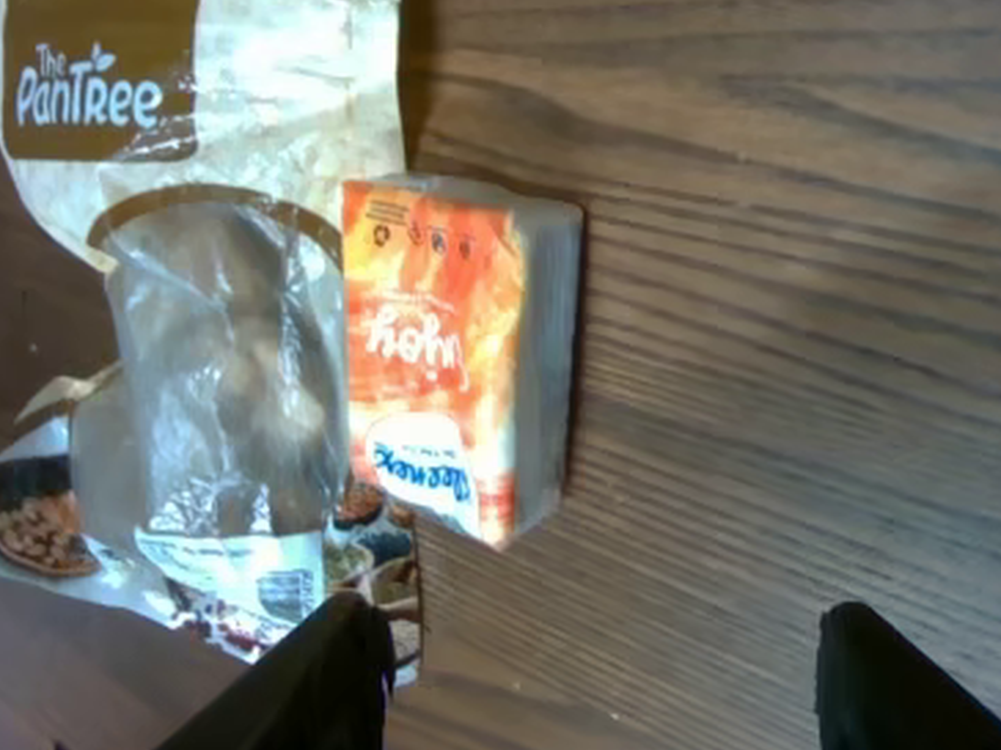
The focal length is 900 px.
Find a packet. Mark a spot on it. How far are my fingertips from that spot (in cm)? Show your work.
Where the fingertips would meet: at (620, 647), depth ≈ 9.5 cm
Packet: at (460, 251), depth ≈ 18.0 cm
Ahead = object depth - fingertip depth = 18.0 - 9.5 = 8.5 cm
Right of the fingertips ≈ -3.2 cm
Down from the fingertips ≈ -4.9 cm
Straight-line distance = sqrt(ahead^2 + right^2 + down^2) = sqrt(8.5^2 + (-3.2)^2 + (-4.9)^2) = 10.3 cm
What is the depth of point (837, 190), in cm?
16.3
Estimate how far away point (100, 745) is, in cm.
42.2
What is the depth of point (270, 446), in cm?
22.4
